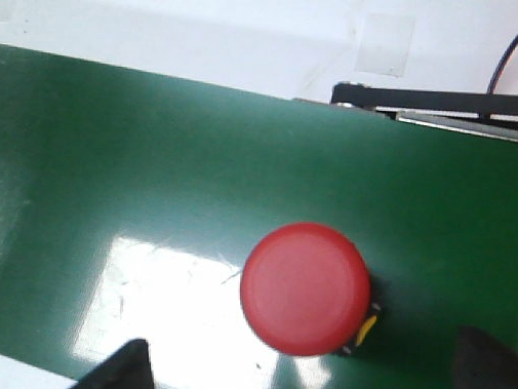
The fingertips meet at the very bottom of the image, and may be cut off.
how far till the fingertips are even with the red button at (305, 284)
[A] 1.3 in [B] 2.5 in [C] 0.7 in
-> C
